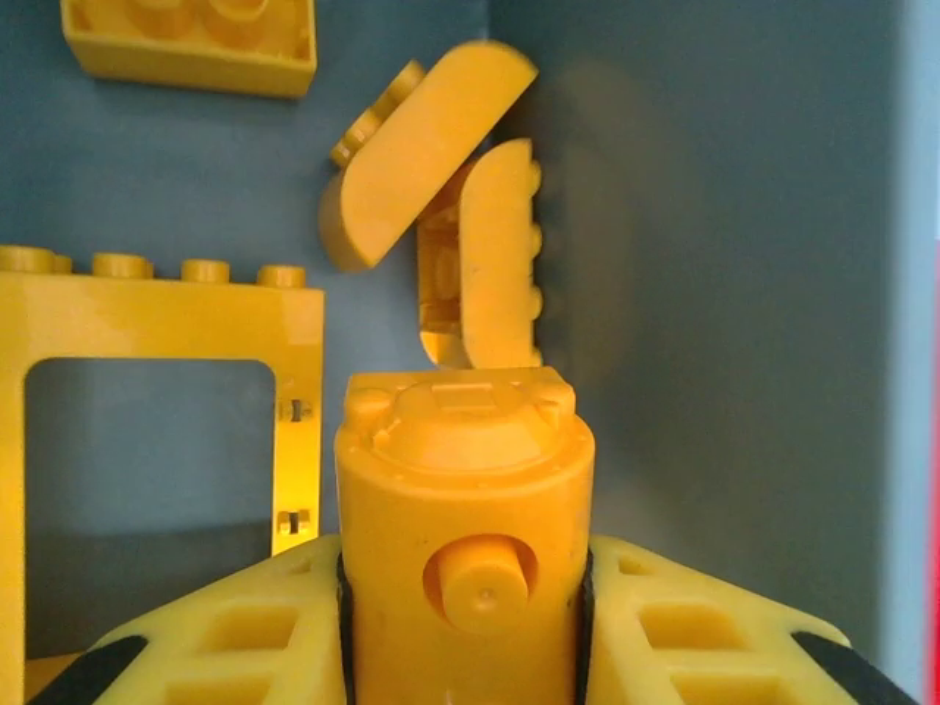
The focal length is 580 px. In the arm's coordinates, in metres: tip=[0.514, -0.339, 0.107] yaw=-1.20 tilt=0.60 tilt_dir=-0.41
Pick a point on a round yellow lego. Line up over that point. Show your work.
Round yellow lego: at (466, 501)
Where the gripper would land: (466, 572)
Gap right in the image: about -0.012 m
Gap up in the image: about 0.021 m
Image right, in the arm's axes = (cos(yaw), sin(yaw)) = (cos(-1.20), sin(-1.20)) = (0.362, -0.932)
Image up, in the arm's axes = (-sin(yaw), cos(yaw)) = (0.932, 0.362)
Move = gap right * image right + gap up * image up = -0.012 * (0.362, -0.932) + 0.021 * (0.932, 0.362) = (0.015, 0.019) m
Target = tip + move = (0.514, -0.339) + (0.015, 0.019) = (0.529, -0.320) m
Distance to move = sqrt(0.015^2 + 0.019^2) = 0.024 m
Lined up already (within 0.02 m)? 0.024 >= 0.02, so no
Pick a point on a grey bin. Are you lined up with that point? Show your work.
Grey bin: at (705, 221)
Where the gripper would land: (466, 572)
Gap right in the image: about 0.043 m
Gap up in the image: about 0.058 m
Image right, in the arm's axes = (cos(yaw), sin(yaw)) = (cos(-1.20), sin(-1.20)) = (0.362, -0.932)
Image up, in the arm's axes = (-sin(yaw), cos(yaw)) = (0.932, 0.362)
Move = gap right * image right + gap up * image up = 0.043 * (0.362, -0.932) + 0.058 * (0.932, 0.362) = (0.070, -0.019) m
Target = tip + move = (0.514, -0.339) + (0.070, -0.019) = (0.584, -0.358) m
Distance to move = sqrt(0.070^2 + (-0.019)^2) = 0.073 m
Lined up (within 0.02 m)? 0.073 >= 0.02, so no
